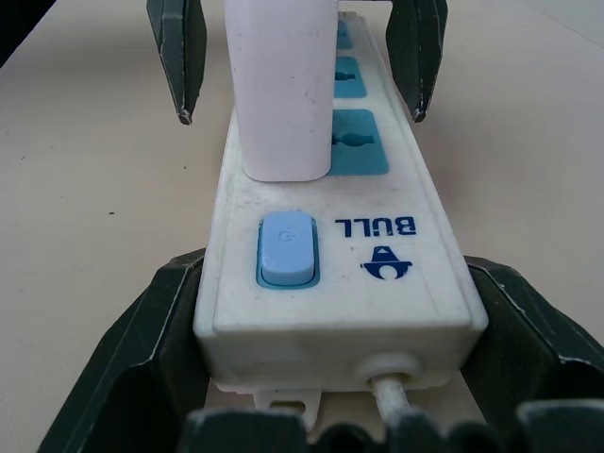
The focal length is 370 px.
Could you tell me the width of the blue switch at (286, 257)? Use cm. A rough figure will do. Answer in JSON.
Answer:
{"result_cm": 1}
